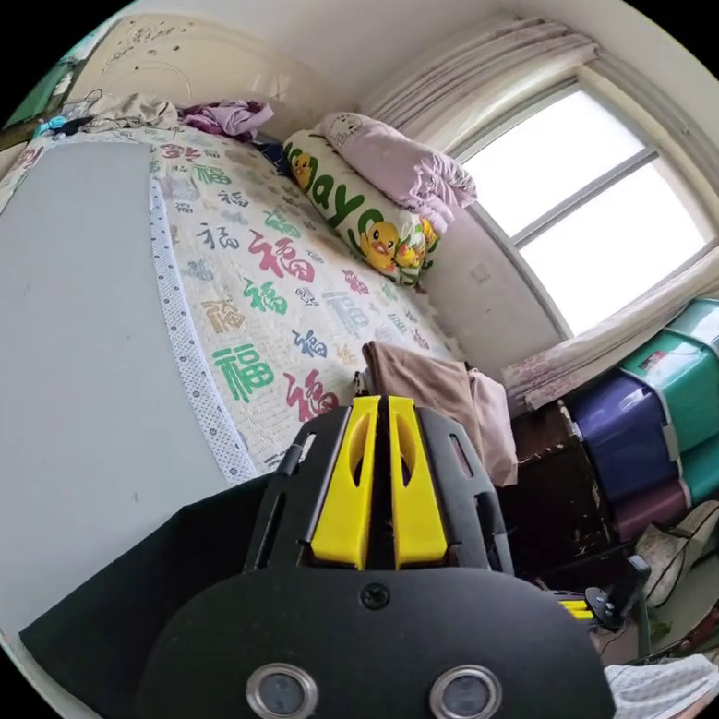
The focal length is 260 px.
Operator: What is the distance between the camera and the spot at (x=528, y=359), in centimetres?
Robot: Its depth is about 120.7 cm.
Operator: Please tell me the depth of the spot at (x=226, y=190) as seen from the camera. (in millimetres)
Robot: That's 756 mm.
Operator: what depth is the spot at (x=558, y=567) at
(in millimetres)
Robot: Looks like 612 mm.
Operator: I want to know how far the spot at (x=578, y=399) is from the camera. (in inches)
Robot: That's 38.5 in.
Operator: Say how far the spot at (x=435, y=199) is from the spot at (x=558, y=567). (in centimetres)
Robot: Roughly 167.8 cm in a straight line.
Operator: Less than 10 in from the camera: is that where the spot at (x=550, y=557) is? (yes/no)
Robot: No.
